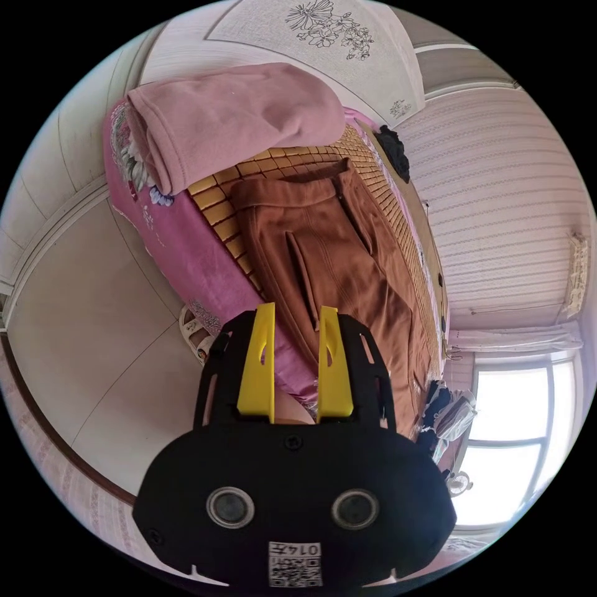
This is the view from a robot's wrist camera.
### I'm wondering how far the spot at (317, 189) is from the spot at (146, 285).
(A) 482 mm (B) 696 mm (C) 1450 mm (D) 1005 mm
B

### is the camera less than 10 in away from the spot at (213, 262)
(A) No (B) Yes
B

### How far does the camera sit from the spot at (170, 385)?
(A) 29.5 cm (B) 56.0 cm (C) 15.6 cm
B

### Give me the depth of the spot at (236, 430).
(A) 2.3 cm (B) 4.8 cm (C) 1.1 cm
B

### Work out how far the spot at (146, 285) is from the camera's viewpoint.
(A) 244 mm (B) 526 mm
B

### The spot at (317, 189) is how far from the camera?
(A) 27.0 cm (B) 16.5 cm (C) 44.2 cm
A

